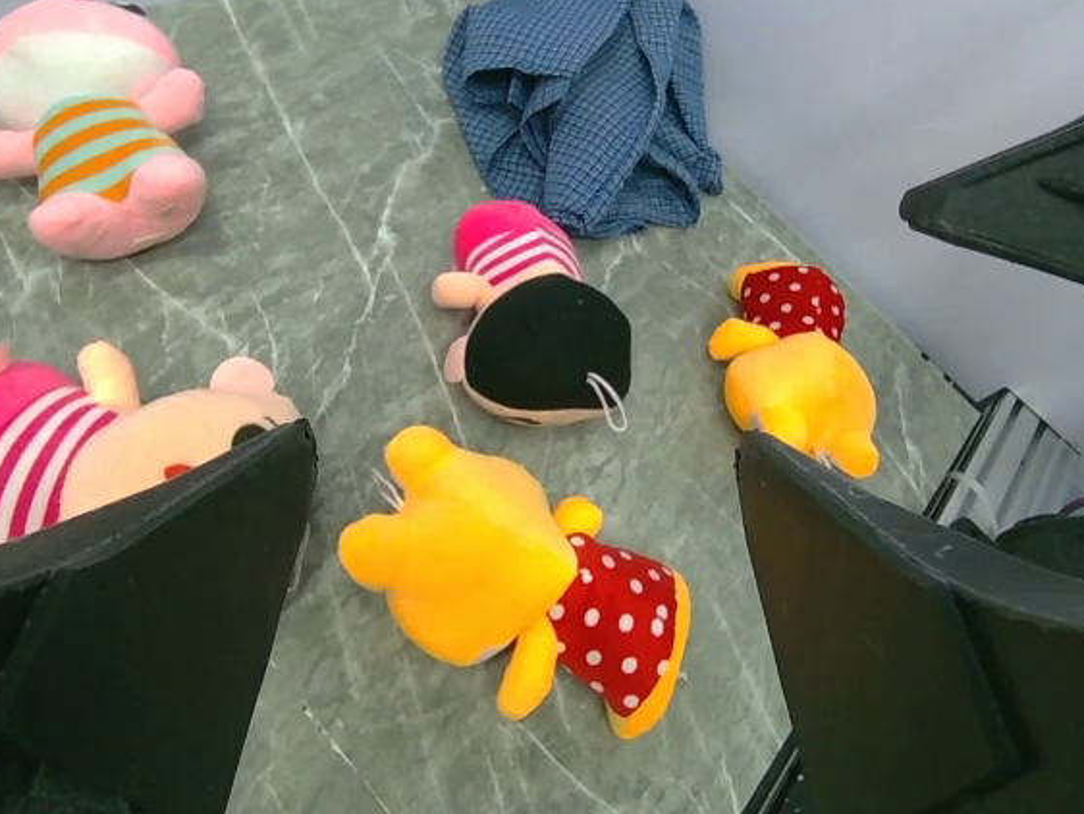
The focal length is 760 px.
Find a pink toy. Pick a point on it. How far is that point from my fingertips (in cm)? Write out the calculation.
Where the fingertips would meet: at (524, 445), depth ≈ 14.9 cm
Pink toy: at (83, 89), depth ≈ 43.9 cm
Forward = object depth - fingertip depth = 43.9 - 14.9 = 29.0 cm
Right of the fingertips ≈ -27.1 cm
Down from the fingertips ≈ -17.4 cm
Distance = √(forward² + right² + down²) = √(29.0² + (-27.1)² + (-17.4)²) = 43.3 cm
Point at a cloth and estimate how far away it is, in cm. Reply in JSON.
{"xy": [571, 76], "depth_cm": 57.4}
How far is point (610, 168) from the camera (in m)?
0.582
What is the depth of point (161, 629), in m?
0.093
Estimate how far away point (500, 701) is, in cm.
39.0
